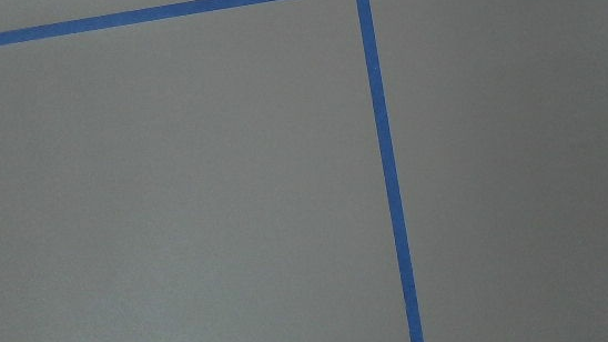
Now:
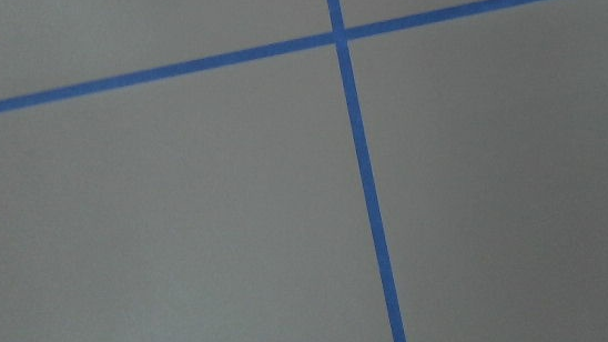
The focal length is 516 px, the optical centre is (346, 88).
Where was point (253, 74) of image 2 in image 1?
[267, 17]
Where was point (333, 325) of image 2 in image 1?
[340, 280]
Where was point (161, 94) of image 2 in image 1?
[169, 34]
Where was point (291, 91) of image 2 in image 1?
[306, 36]
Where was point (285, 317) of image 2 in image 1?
[291, 269]
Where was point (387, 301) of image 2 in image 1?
[397, 257]
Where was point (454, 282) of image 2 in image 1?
[467, 241]
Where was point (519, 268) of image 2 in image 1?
[535, 228]
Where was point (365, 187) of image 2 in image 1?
[379, 139]
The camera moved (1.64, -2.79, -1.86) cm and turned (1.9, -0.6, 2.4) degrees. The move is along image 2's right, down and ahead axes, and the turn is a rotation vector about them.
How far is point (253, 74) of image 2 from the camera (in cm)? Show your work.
In image 1: (267, 17)
Lens distortion: small
Corrected for the turn = (267, 17) rotated by (-1.9, 0.6, -2.4) degrees = (270, 38)
Parallax in y = 38 - 74 = -36 px
Pixels from centre = 38 - 88 = -50 px
Depth = (focal length × move down - pixels from centre × move ahead) / parallax = (516 × (-2.79) - (-50) × (-1.86)) / (-36) = (-1439.64 - 93) / (-36) = -1532.64 / (-36) = 42.6 cm
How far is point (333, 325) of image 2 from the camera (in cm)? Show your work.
In image 1: (340, 280)
Lens distortion: small
Corrected for the turn = (340, 280) rotated by (-1.9, 0.6, -2.4) degrees = (354, 300)
Parallax in y = 300 - 325 = -25 px
Pixels from centre = 300 - 88 = 212 px
Depth = (focal length × move down - pixels from centre × move ahead) / parallax = (516 × (-2.79) - 212 × (-1.86)) / (-25) = (-1439.64 - (-394.32)) / (-25) = -1045.32 / (-25) = 41.8 cm
